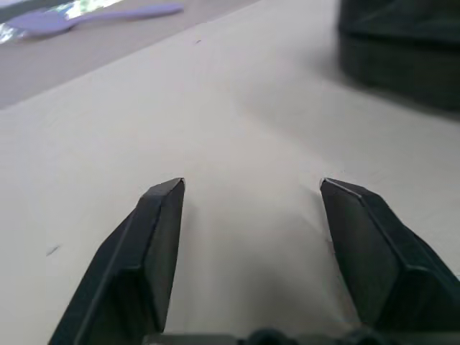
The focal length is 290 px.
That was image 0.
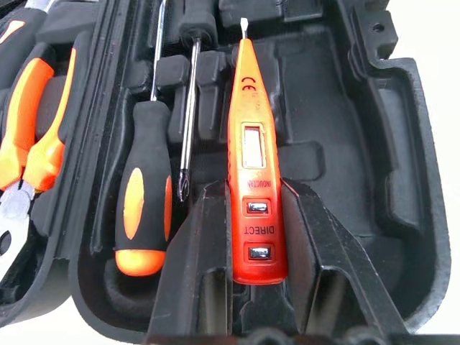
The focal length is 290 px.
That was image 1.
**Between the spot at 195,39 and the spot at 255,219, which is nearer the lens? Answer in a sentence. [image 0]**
Of the spot at 255,219 and the spot at 195,39, nearest the camera position is the spot at 255,219.

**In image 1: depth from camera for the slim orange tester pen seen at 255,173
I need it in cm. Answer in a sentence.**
The range from the camera to the slim orange tester pen seen at 255,173 is 9.3 centimetres.

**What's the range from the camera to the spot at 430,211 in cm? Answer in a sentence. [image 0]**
The range from the camera to the spot at 430,211 is 8.8 centimetres.

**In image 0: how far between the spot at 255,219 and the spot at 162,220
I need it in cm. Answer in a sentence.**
The Euclidean distance from the spot at 255,219 to the spot at 162,220 measures 4.2 centimetres.

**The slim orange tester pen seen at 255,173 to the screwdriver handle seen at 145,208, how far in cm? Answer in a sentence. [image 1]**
Taking depth into account, the slim orange tester pen seen at 255,173 and the screwdriver handle seen at 145,208 are 5.6 centimetres apart.

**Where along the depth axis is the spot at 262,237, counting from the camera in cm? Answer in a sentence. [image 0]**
Measured from the camera, the spot at 262,237 is 10.1 centimetres away.

